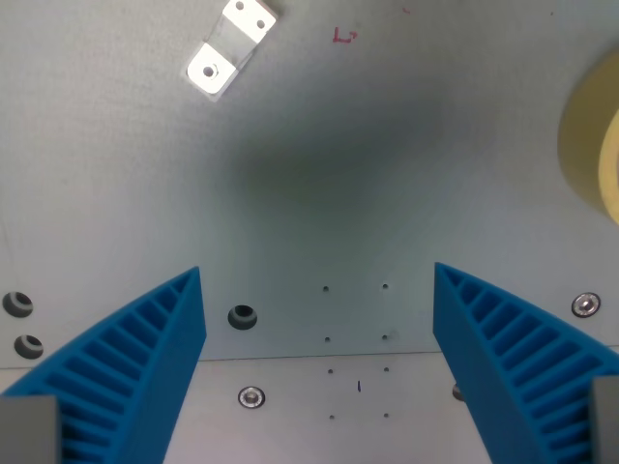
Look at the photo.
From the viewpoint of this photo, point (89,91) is 11.9 in away.
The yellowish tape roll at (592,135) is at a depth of 11.0 in.
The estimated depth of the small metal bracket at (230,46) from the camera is 10.7 in.
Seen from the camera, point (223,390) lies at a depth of 14.8 in.
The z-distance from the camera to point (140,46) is 11.6 in.
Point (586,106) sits 11.5 in from the camera.
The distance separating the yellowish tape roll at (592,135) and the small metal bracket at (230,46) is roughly 6.9 in.
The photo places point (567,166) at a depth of 12.4 in.
